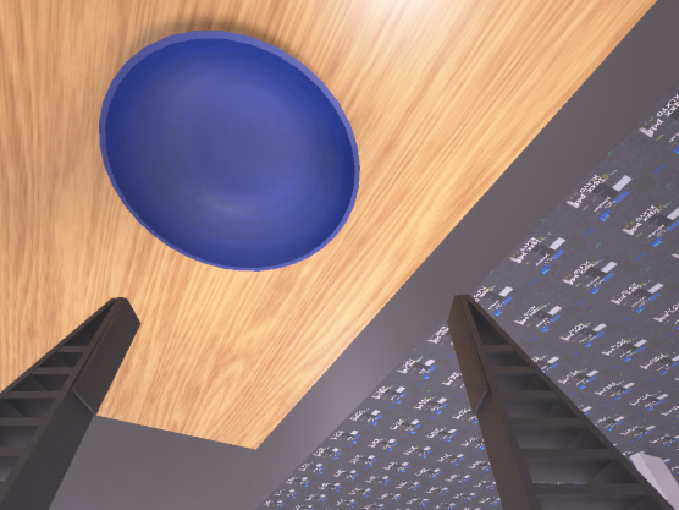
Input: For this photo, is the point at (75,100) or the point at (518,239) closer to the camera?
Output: point at (75,100)
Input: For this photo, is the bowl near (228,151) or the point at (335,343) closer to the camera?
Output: bowl near (228,151)
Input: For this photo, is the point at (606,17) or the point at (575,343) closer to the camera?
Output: point at (606,17)
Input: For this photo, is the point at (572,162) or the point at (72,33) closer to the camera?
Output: point at (72,33)
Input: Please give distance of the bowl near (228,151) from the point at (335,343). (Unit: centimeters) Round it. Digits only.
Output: 21
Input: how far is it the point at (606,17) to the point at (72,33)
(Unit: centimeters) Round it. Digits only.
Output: 28
